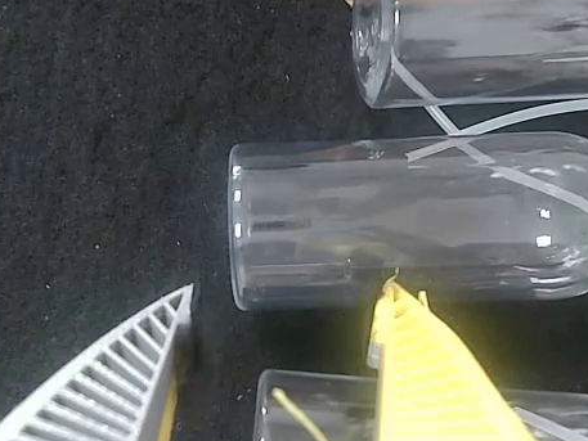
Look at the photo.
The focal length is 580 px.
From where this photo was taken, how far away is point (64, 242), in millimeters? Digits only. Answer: 175
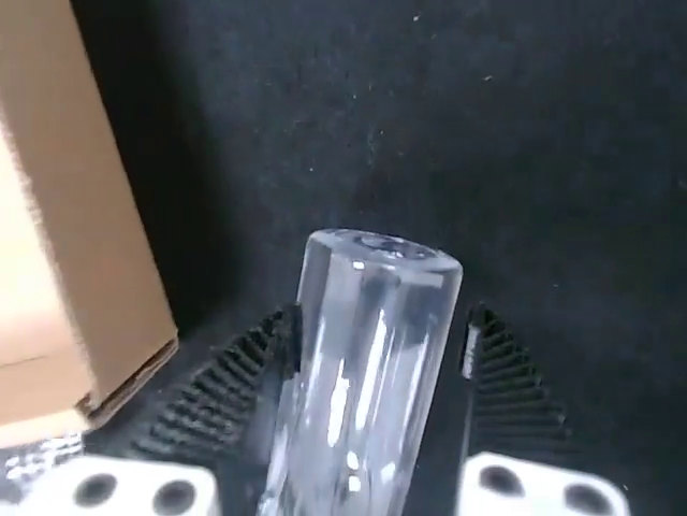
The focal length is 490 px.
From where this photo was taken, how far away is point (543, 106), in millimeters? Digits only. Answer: 140
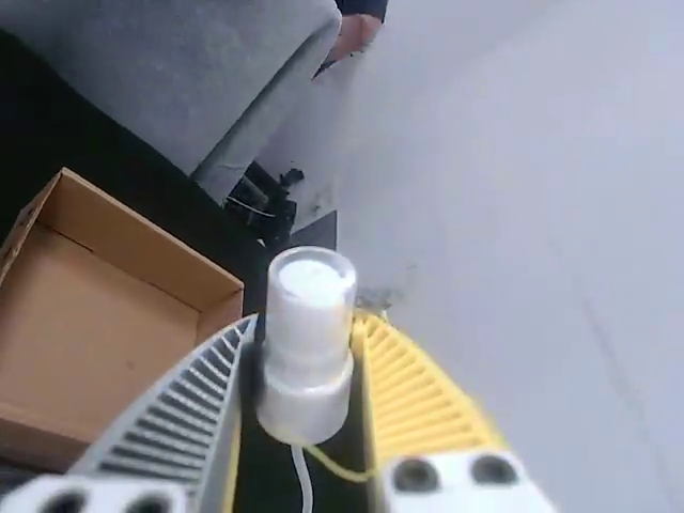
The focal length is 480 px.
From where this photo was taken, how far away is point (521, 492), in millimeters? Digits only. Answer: 74
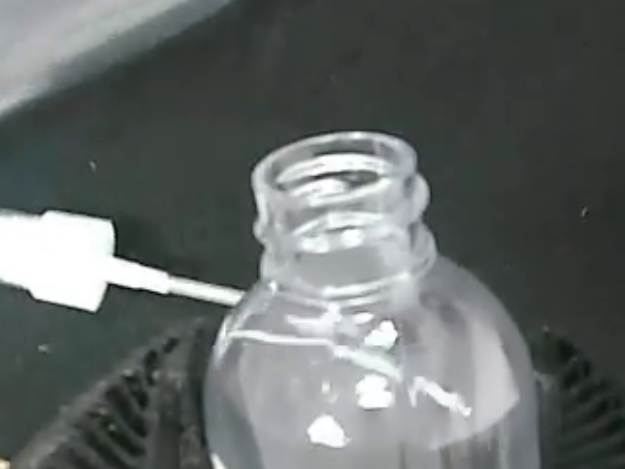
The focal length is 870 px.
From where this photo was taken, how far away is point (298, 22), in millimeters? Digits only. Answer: 230
